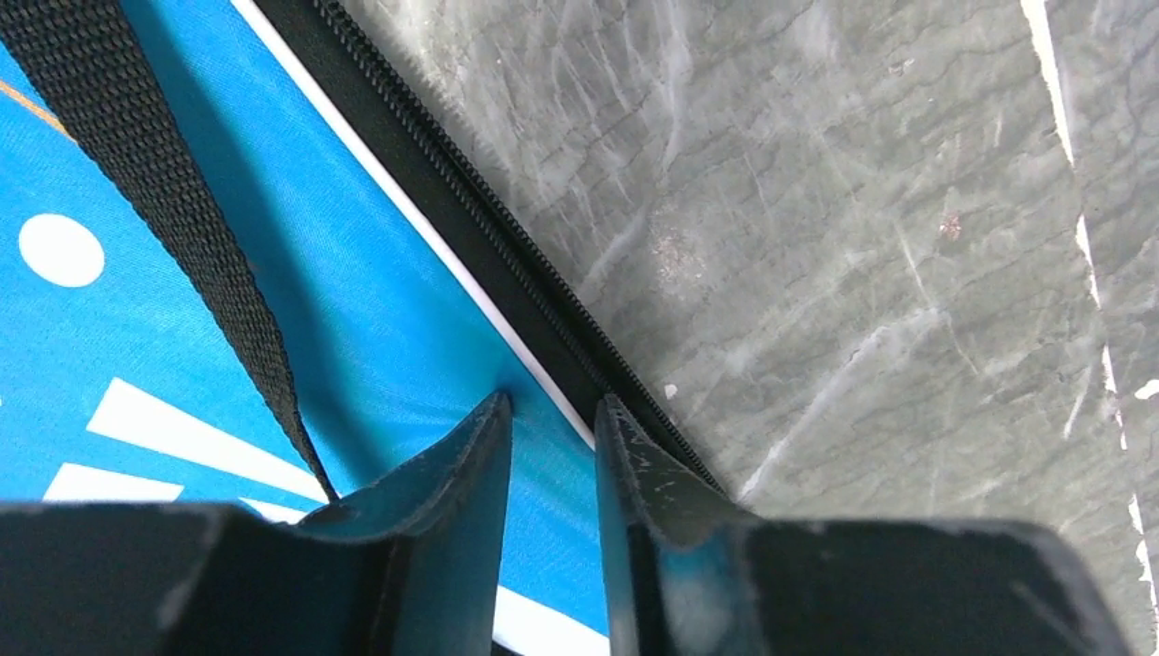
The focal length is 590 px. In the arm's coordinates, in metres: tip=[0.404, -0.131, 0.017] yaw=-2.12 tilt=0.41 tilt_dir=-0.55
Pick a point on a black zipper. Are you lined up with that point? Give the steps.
Black zipper: at (520, 267)
Spot straight below the gripper: (553, 400)
Offset right in the image: about -0.008 m
Offset up in the image: about 0.035 m
Image right, in the arm's axes = (cos(yaw), sin(yaw)) = (cos(-2.12), sin(-2.12)) = (-0.522, -0.853)
Image up, in the arm's axes = (-sin(yaw), cos(yaw)) = (0.853, -0.522)
Move = offset right * image right + offset up * image up = -0.008 * (-0.522, -0.853) + 0.035 * (0.853, -0.522) = (0.034, -0.011) m
Target = tip + move = (0.404, -0.131) + (0.034, -0.011) = (0.438, -0.142) m
Distance to move = sqrt(0.034^2 + (-0.011)^2) = 0.036 m
Lined up (within 0.02 m)? 0.036 >= 0.02, so no
